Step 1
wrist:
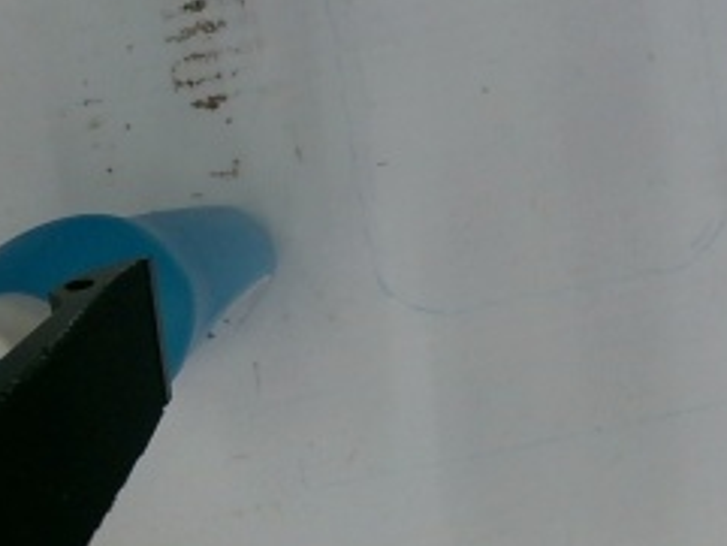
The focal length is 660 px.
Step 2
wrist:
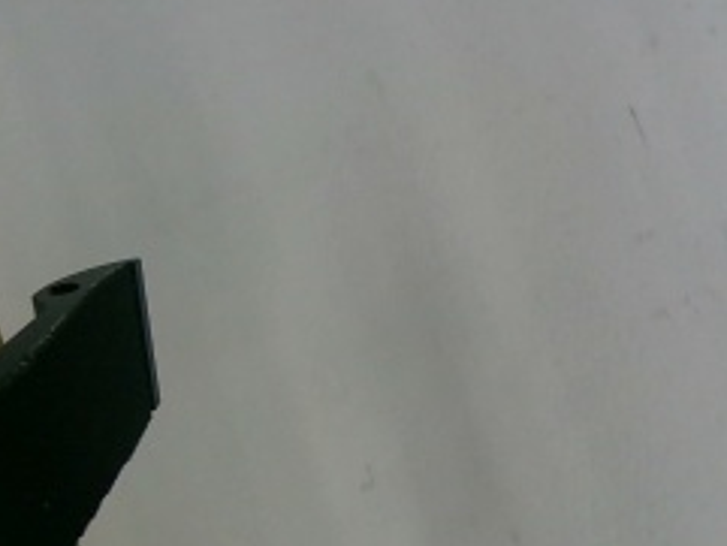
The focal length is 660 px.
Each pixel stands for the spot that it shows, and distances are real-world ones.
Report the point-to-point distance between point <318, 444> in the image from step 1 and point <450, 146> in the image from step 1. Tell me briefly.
About 15.7 cm.
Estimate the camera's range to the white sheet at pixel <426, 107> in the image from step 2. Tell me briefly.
Depth: 23.3 cm.
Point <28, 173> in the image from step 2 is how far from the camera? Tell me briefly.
Close to 23.8 cm.
